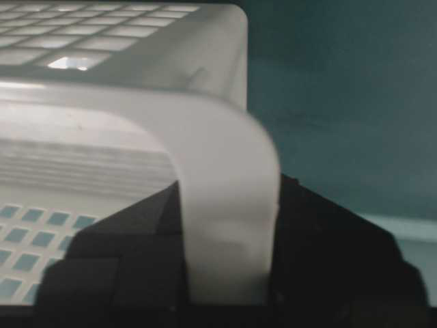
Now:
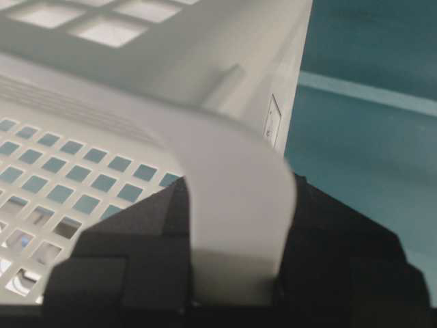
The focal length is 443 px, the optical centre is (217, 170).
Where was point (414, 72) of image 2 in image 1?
[369, 185]
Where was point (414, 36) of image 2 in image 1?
[359, 137]
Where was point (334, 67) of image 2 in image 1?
hidden
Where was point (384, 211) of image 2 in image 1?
out of view
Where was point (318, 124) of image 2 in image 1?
hidden
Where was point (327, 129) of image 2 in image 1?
hidden
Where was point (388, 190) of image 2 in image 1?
out of view
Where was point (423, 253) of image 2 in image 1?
out of view
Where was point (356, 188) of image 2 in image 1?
out of view
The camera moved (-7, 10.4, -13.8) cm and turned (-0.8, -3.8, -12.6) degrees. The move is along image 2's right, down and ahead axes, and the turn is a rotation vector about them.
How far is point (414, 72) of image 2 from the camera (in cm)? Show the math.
In image 1: (369, 185)
Lens distortion: small
Corrected for the turn = (369, 185) rotated by (0.8, 3.8, 12.6) degrees = (396, 216)
Parallax in y = 216 - 72 = 144 px
Pixels from centre = 216 - 170 = 46 px
Depth = (focal length * move down - pixels from centre * move ahead) / parallax = (443 * 10.4 - 46 * (-13.8)) / 144 = (4607.2 - (-634.8)) / 144 = 5242 / 144 = 36.4 cm
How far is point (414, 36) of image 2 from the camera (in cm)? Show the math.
In image 1: (359, 137)
Lens distortion: small
Corrected for the turn = (359, 137) rotated by (0.8, 3.8, 12.6) degrees = (397, 166)
Parallax in y = 166 - 36 = 130 px
Pixels from centre = 166 - 170 = -4 px
Depth = (focal length * move down - pixels from centre * move ahead) / parallax = (443 * 10.4 - (-4) * (-13.8)) / 130 = (4607.2 - 55.2) / 130 = 4552 / 130 = 35.0 cm
